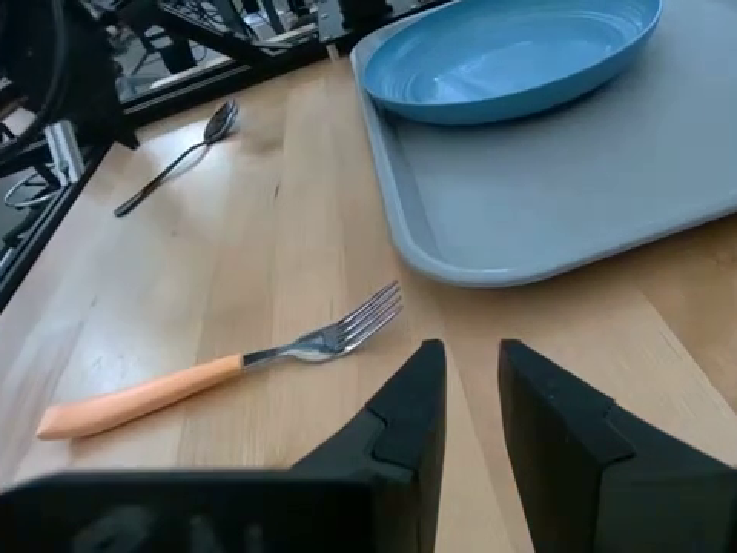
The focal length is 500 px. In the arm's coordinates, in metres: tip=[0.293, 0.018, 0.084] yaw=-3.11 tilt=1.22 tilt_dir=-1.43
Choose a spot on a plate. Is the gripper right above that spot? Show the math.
Plate: pixel (510, 57)
Going straight down, the gripper lands at: (548, 541)
Offset right in the image ≈ 0.040 m (measured parallel to the ground, though from here the point appears left of the landing spot)
Offset up in the image ≈ 0.405 m
Image right, in the arm's axes = (cos(yaw), sin(yaw)) = (cos(-3.11), sin(-3.11)) = (-1.000, -0.032)
Image up, in the arm's axes = (-sin(yaw), cos(yaw)) = (0.032, -1.000)
Move = offset right × image right + offset up × image up = 0.040 × (-1.000, -0.032) + 0.405 × (0.032, -1.000) = (-0.027, -0.406) m
Target = tip + move = (0.293, 0.018) + (-0.027, -0.406) = (0.266, -0.388) m
Length of the move = √((-0.027)² + (-0.406)²) = 0.407 m
Lined up (within 0.02 m)? 0.407 ≥ 0.02, so no
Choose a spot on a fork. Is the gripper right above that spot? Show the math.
Fork: pixel (214, 374)
Going straight down, the gripper lands at: (548, 541)
Offset right in the image ≈ -0.155 m
Offset up in the image ≈ 0.094 m
Image right, in the arm's axes = (cos(yaw), sin(yaw)) = (cos(-3.11), sin(-3.11)) = (-1.000, -0.032)
Image up, in the arm's axes = (-sin(yaw), cos(yaw)) = (0.032, -1.000)
Move = offset right × image right + offset up × image up = -0.155 × (-1.000, -0.032) + 0.094 × (0.032, -1.000) = (0.158, -0.089) m
Target = tip + move = (0.293, 0.018) + (0.158, -0.089) = (0.451, -0.071) m
Length of the move = √(0.158² + (-0.089)²) = 0.181 m
Lined up (within 0.02 m)? 0.181 ≥ 0.02, so no
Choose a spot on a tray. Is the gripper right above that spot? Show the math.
Tray: pixel (679, 169)
Going straight down, the gripper lands at: (548, 541)
Offset right in the image ≈ 0.111 m
Offset up in the image ≈ 0.190 m
Image right, in the arm's axes = (cos(yaw), sin(yaw)) = (cos(-3.11), sin(-3.11)) = (-1.000, -0.032)
Image up, in the arm's axes = (-sin(yaw), cos(yaw)) = (0.032, -1.000)
Move = offset right × image right + offset up × image up = 0.111 × (-1.000, -0.032) + 0.190 × (0.032, -1.000) = (-0.105, -0.194) m
Target = tip + move = (0.293, 0.018) + (-0.105, -0.194) = (0.188, -0.176) m
Length of the move = √((-0.105)² + (-0.194)²) = 0.221 m
Lined up (within 0.02 m)? 0.221 ≥ 0.02, so no
